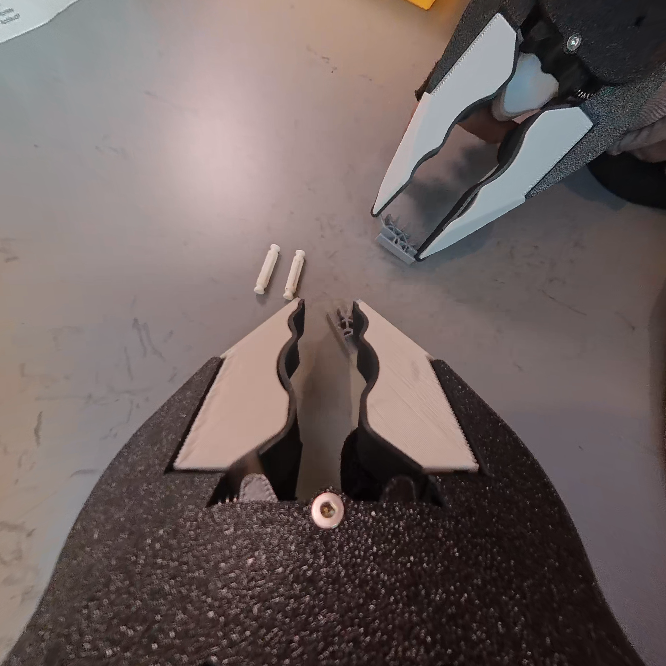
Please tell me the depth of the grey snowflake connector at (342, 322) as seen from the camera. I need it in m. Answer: roughly 0.167 m
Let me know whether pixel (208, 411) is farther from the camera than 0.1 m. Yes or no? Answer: no
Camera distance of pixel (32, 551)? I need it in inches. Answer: roughly 4.6 in
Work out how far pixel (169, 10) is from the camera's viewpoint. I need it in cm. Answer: roughly 23.1 cm
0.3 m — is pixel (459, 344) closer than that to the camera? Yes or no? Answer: yes
